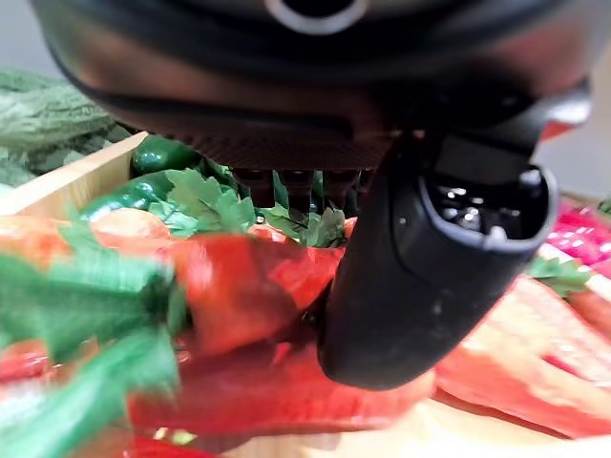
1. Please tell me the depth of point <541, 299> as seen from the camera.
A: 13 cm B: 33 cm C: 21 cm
C
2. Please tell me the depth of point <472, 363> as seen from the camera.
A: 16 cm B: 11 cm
A
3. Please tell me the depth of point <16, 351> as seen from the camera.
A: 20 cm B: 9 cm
B
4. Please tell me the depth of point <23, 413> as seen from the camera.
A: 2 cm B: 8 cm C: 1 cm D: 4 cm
B
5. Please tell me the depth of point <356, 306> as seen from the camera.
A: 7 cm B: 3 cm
A
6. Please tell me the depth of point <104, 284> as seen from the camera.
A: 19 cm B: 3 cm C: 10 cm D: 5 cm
C
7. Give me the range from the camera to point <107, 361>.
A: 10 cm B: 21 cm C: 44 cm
A
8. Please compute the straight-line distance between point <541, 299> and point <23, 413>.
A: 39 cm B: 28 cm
B
